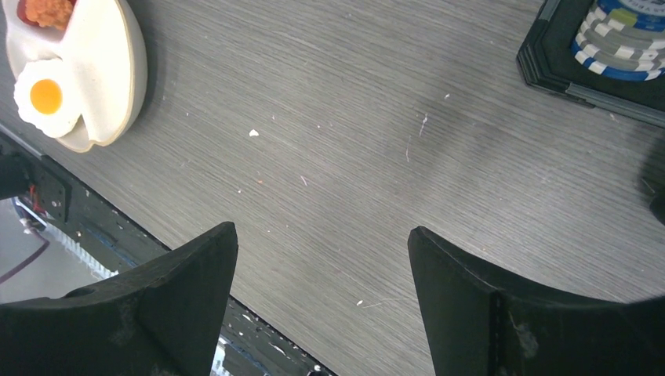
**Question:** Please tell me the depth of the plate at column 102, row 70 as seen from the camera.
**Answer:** 34.4 cm

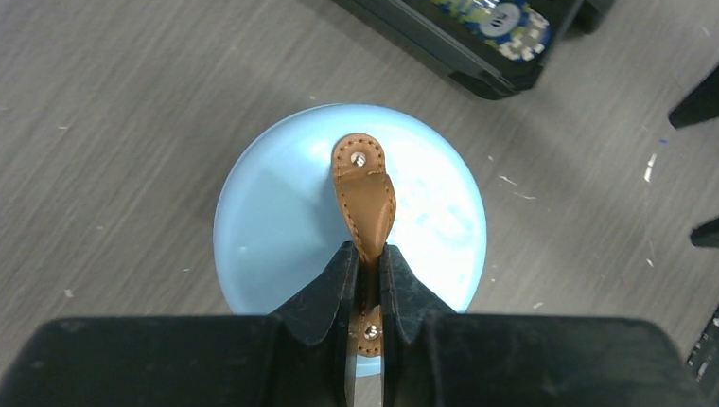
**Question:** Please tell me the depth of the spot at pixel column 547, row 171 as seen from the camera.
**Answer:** 34.9 cm

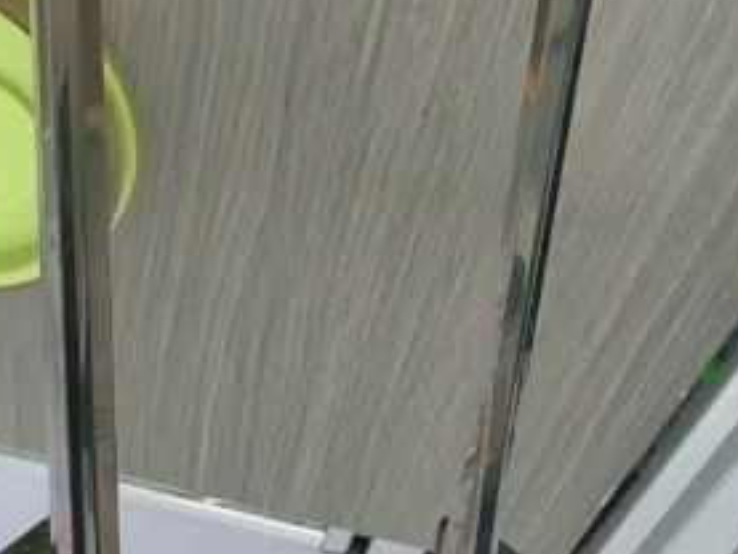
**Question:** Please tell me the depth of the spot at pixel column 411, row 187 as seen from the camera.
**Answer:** 30.7 cm

